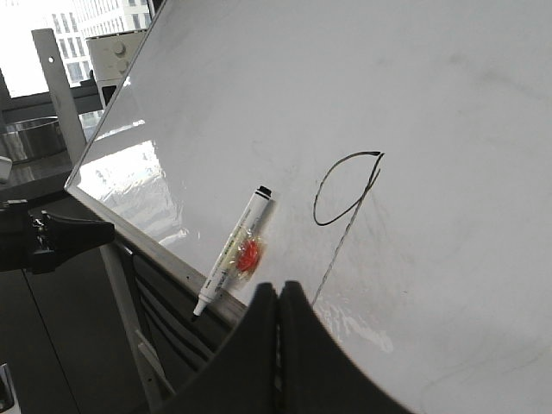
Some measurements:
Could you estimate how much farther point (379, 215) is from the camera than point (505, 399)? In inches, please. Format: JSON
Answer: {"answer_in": 3.7}
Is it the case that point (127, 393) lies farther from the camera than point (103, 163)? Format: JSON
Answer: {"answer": true}
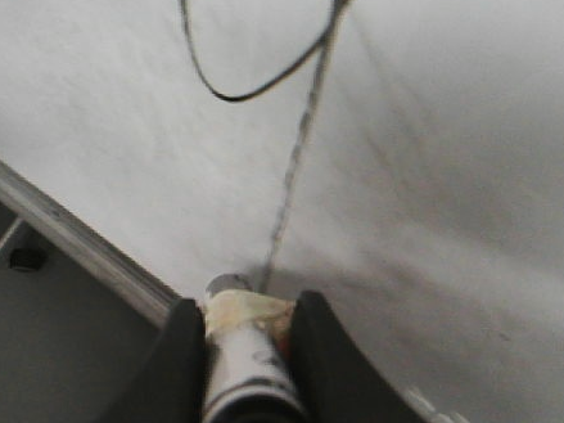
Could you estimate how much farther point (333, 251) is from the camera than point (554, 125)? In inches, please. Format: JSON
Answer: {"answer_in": 2.0}
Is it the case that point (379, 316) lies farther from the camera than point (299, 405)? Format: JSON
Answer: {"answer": true}
